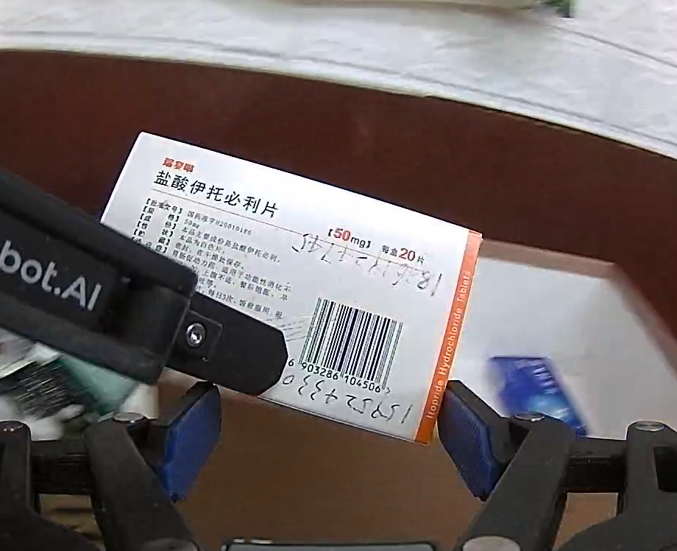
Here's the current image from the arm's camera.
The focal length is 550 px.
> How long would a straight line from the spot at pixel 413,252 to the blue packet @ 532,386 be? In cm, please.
Roughly 34.2 centimeters.
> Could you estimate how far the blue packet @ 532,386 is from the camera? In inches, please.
Roughly 17.1 inches.
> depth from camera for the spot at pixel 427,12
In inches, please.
Roughly 17.3 inches.
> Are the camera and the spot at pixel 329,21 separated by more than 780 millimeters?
Nope.
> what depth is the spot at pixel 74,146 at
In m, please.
Roughly 0.490 meters.
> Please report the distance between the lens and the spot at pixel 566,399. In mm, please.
Roughly 419 millimeters.
